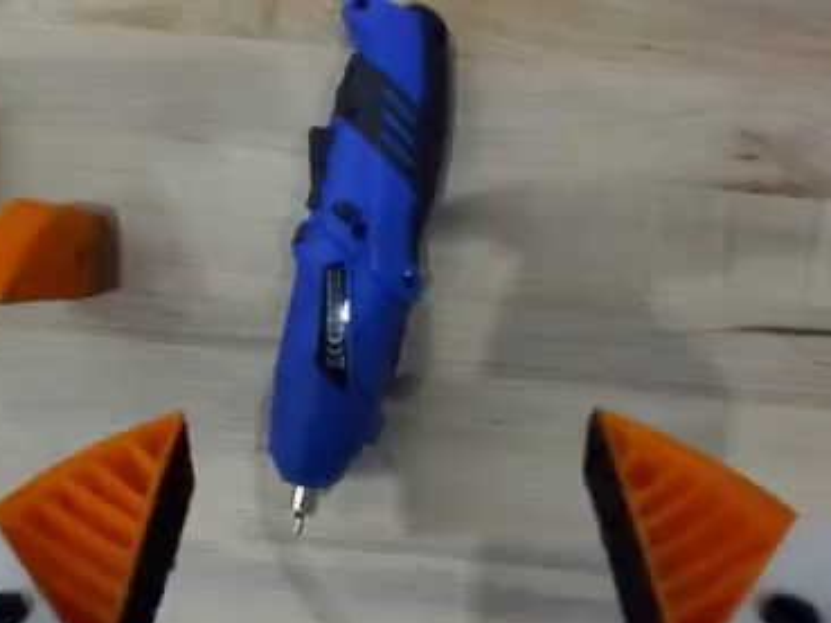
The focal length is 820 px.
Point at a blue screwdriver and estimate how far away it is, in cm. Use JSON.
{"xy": [379, 147], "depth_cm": 32.7}
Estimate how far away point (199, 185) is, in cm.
36.9
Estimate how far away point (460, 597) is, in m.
0.390
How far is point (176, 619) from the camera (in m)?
0.398
